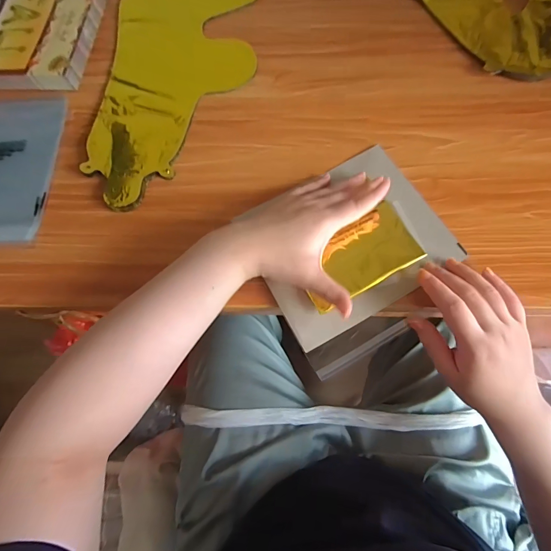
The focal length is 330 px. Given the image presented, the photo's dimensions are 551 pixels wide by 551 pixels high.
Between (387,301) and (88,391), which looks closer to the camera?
(88,391)

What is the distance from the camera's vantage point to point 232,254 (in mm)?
298

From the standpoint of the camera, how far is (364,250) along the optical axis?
0.340 metres

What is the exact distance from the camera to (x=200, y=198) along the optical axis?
0.381 meters

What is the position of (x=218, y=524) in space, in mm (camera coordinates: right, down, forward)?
(-69, 314, 447)

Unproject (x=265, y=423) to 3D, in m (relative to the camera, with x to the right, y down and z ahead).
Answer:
(-0.010, 0.209, 0.489)

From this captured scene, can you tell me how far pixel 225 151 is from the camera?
0.398 m

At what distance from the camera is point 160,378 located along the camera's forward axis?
319mm

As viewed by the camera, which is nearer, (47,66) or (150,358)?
(150,358)

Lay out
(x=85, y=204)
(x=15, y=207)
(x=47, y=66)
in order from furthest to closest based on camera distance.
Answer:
(x=15, y=207), (x=47, y=66), (x=85, y=204)

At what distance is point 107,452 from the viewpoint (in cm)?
30.9

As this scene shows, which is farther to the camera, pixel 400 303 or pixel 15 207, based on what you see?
pixel 15 207

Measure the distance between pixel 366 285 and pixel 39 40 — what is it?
0.531 m

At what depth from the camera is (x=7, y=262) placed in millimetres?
379

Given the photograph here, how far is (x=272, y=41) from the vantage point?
438 millimetres

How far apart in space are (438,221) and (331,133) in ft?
0.544

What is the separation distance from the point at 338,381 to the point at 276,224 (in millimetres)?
747

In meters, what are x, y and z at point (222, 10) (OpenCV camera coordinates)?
(-0.074, -0.383, 0.470)

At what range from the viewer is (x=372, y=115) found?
0.392 meters

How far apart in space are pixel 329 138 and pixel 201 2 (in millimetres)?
294

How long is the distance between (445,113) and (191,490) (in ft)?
1.923

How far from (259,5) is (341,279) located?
43.0 cm

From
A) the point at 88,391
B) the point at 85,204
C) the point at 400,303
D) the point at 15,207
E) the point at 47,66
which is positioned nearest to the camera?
the point at 88,391
